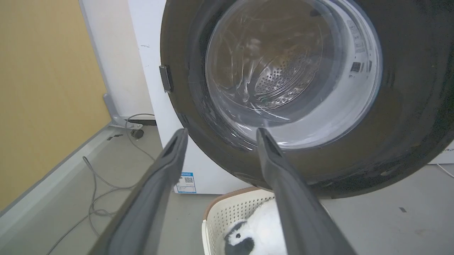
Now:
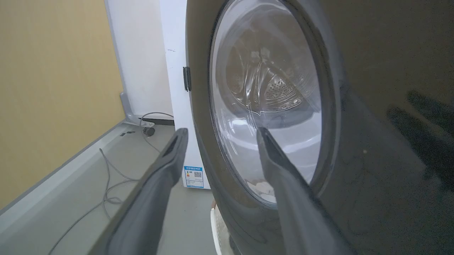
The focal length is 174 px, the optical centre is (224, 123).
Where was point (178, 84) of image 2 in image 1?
[156, 83]
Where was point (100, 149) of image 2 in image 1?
[83, 157]
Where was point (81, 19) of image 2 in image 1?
[52, 17]
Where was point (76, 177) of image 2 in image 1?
[60, 188]
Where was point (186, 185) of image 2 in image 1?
[177, 191]
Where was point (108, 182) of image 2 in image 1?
[95, 192]
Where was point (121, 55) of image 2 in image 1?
[101, 54]
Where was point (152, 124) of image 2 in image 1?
[140, 126]
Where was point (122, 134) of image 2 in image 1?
[109, 138]
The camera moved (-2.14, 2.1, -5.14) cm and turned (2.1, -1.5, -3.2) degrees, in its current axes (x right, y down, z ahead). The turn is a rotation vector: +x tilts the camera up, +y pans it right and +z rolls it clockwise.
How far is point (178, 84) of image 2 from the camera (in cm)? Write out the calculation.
Same point in image 1: (156, 83)
Lens distortion: small
Without the rotation = (156, 83) rotated by (-2.1, 1.5, 3.2) degrees = (164, 86)
Shift in x = 164 - 178 = -14 px
Pixels from centre = 164 - 224 = -60 px
Depth = (focal length * move right - pixels from centre * move ahead) / shift = (174 * (-2.14) - (-60) * (-5.14)) / (-14) = (-372.36 - 308.4) / (-14) = -680.76 / (-14) = 48.6 cm
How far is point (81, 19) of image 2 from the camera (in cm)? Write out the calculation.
Same point in image 1: (52, 17)
Lens distortion: too large to triangulate
Depth by eye ≈ 76.4 cm
